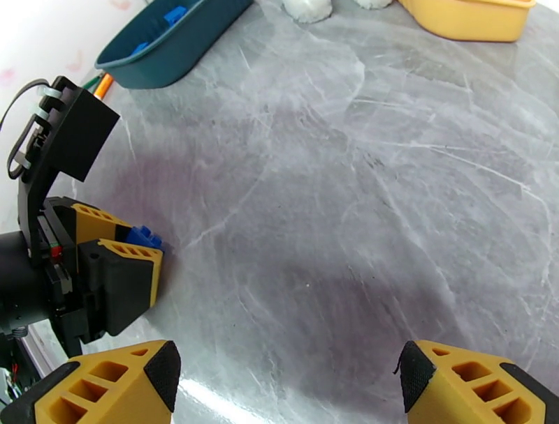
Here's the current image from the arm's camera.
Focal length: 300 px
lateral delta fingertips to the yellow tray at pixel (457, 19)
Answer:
right: 6.2 inches
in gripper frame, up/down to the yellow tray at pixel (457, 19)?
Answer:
up: 6.3 inches
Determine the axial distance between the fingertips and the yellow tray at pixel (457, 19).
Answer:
7.5 inches
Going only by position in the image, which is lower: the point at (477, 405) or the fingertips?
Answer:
the point at (477, 405)
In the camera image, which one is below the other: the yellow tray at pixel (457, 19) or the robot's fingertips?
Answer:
the robot's fingertips
